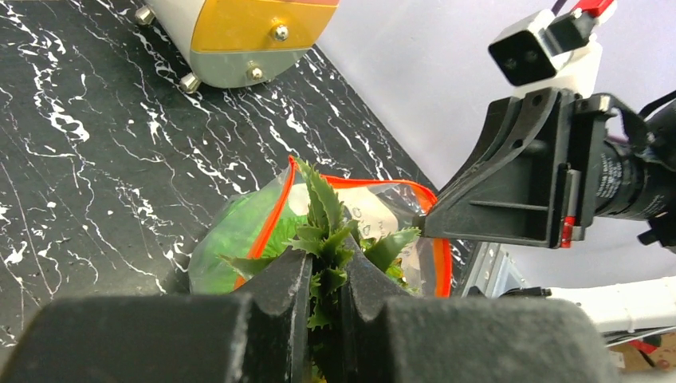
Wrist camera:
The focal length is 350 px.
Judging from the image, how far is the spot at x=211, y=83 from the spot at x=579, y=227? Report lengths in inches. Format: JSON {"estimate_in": 17.9}
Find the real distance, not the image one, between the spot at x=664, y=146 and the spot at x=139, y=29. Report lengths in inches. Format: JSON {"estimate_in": 23.8}
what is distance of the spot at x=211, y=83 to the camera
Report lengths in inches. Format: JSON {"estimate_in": 18.9}
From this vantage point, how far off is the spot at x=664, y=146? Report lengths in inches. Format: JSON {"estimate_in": 8.8}
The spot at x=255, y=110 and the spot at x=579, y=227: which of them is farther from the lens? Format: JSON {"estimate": "spot at x=255, y=110"}
